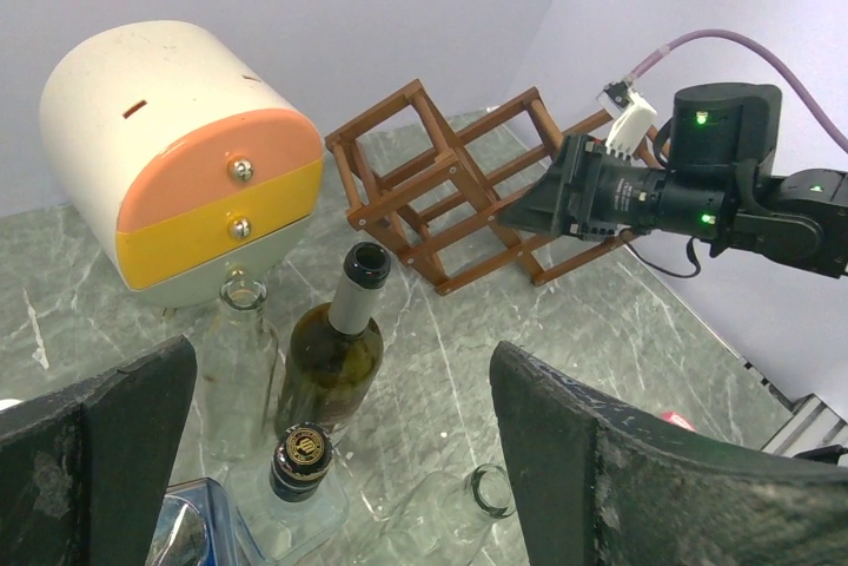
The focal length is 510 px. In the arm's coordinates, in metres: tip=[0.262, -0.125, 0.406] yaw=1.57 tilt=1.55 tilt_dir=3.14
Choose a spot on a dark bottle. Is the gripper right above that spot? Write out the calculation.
Dark bottle: pixel (336, 341)
Spot straight below the gripper: (284, 494)
Error right in the picture ≈ 0.028 m
Error up in the picture ≈ 0.118 m
Picture right, in the arm's axes = (cos(yaw), sin(yaw)) = (cos(1.57), sin(1.57)) = (0.001, 1.000)
Picture up, in the arm's axes = (-sin(yaw), cos(yaw)) = (-1.000, 0.001)
Move = error right · picture right + error up · picture up = 0.028 · (0.001, 1.000) + 0.118 · (-1.000, 0.001) = (-0.118, 0.028) m
New position = tip + move = (0.262, -0.125) + (-0.118, 0.028) = (0.144, -0.097) m
Length of the move = √((-0.118)² + 0.028²) = 0.121 m
Lined up (within 0.02 m)? 0.121 ≥ 0.02, so no
